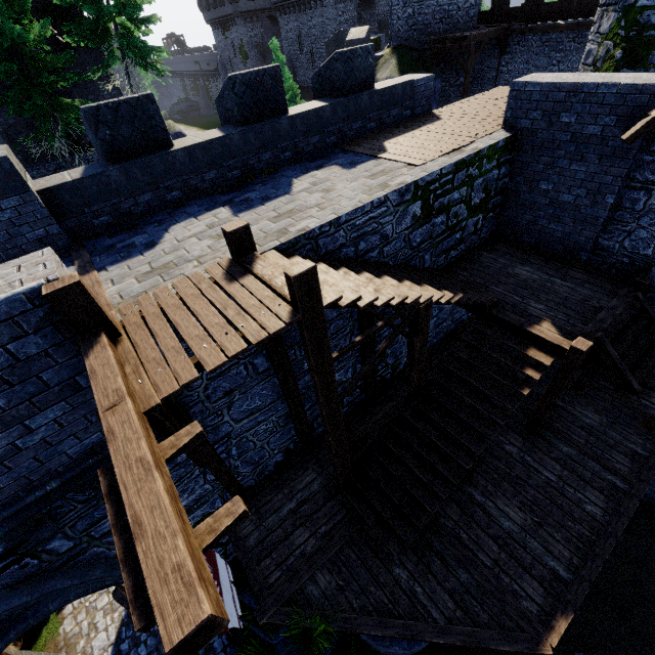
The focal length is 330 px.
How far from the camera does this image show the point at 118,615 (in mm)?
10195

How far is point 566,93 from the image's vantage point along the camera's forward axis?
23.6 feet

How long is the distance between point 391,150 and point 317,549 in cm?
964

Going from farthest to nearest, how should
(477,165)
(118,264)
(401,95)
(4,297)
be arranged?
(401,95) → (477,165) → (118,264) → (4,297)

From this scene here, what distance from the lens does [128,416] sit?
276 centimetres

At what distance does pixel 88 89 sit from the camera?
22750 mm

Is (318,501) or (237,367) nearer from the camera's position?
(237,367)

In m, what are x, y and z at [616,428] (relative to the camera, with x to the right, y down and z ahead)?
(7.51, 2.62, 8.51)

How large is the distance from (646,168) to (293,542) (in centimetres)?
1118

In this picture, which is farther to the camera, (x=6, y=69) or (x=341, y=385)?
(x=6, y=69)

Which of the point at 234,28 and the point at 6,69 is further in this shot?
the point at 234,28

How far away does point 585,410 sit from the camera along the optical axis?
29.4 feet

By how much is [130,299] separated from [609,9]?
15997 mm

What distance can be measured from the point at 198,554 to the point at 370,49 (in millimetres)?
11270

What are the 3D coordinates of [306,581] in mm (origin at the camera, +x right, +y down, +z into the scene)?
(-448, 5427, 6988)

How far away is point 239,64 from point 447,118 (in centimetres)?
5484

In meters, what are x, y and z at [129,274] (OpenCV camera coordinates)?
(-3.25, -0.87, 5.38)

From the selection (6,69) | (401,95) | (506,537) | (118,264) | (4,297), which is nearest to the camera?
(4,297)

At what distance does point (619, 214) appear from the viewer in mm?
7602

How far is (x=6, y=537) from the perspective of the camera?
4.62m

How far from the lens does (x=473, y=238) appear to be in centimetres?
946

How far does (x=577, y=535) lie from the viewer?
6973 mm

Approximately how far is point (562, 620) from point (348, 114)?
12.2 meters
